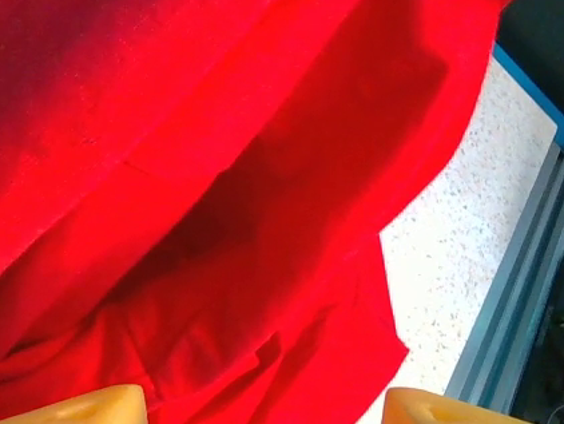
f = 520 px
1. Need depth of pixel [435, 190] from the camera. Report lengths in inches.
17.4 inches
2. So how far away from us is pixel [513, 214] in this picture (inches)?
19.2 inches
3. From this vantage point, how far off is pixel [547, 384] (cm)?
40.3 centimeters
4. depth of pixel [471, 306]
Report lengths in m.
0.405 meters
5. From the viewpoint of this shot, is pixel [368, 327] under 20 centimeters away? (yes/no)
No
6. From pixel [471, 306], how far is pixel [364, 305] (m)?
0.113 meters
